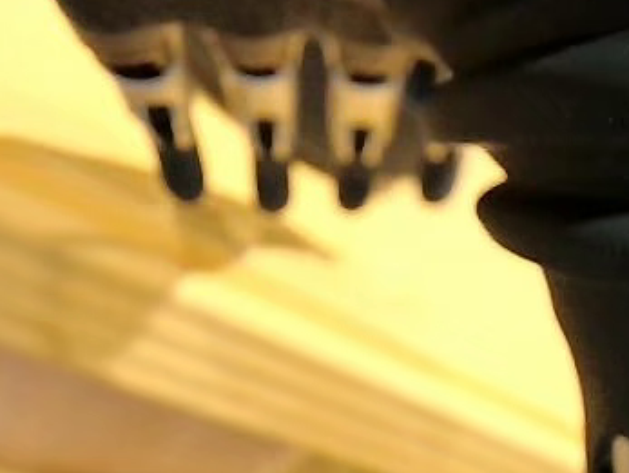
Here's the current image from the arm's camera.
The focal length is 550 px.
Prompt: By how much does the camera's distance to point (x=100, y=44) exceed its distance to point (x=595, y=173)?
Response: About 3.9 cm.

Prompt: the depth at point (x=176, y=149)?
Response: About 13.7 cm.

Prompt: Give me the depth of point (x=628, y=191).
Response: About 6.2 cm.

